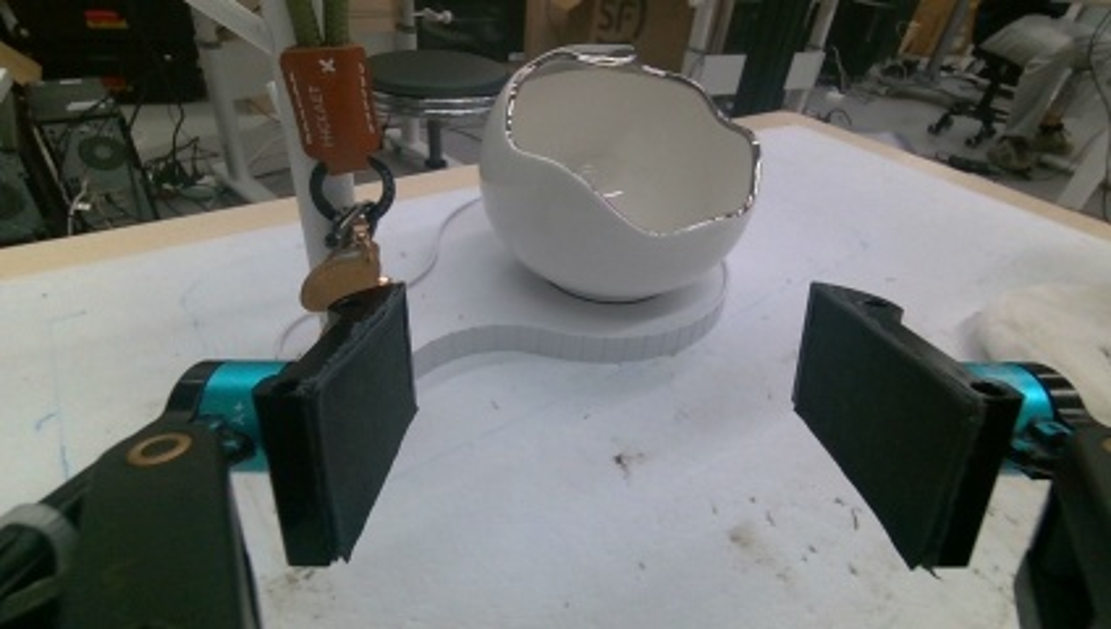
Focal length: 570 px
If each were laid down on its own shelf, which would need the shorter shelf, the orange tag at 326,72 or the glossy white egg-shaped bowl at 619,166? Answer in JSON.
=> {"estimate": "the orange tag"}
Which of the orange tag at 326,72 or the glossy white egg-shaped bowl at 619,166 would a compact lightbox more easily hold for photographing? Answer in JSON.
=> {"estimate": "the orange tag"}
